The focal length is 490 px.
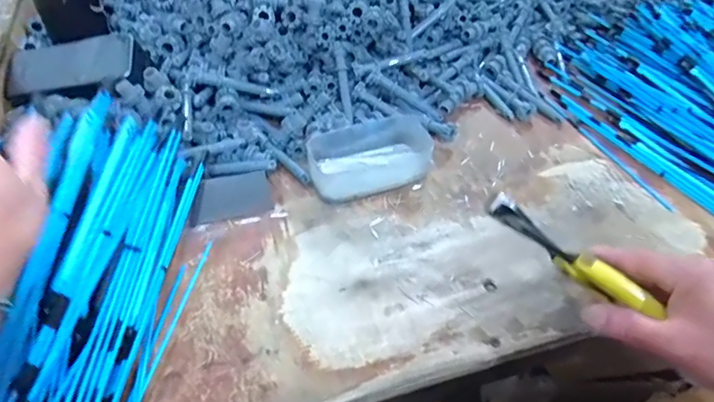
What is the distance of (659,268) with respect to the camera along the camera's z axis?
29.4 centimetres

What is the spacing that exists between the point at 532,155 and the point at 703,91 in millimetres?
191

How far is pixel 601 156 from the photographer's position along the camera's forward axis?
531mm

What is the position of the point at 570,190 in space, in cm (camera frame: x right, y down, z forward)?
(21.4, -1.1, 49.4)

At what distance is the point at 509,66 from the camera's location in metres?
0.625

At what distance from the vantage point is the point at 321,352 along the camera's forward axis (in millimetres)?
363

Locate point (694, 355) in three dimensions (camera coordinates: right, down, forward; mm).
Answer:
(189, 86, 275)

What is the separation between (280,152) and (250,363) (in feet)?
0.718

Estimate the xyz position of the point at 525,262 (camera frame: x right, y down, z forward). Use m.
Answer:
(0.145, 0.053, 0.424)

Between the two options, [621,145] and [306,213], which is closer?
[306,213]

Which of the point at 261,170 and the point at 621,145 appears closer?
the point at 261,170

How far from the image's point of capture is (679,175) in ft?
1.626

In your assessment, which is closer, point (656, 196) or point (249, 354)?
point (249, 354)

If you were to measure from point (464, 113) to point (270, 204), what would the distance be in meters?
0.260

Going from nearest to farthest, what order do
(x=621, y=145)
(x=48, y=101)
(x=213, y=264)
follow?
(x=213, y=264) < (x=48, y=101) < (x=621, y=145)

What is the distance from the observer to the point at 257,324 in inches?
14.84

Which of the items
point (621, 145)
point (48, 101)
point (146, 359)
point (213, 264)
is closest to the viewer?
point (146, 359)

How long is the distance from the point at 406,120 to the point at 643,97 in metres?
0.278

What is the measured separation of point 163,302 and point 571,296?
324mm

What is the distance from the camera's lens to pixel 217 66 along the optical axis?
0.530 m

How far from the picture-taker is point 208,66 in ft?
1.730

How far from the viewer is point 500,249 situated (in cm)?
43.3

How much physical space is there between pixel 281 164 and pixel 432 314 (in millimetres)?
215
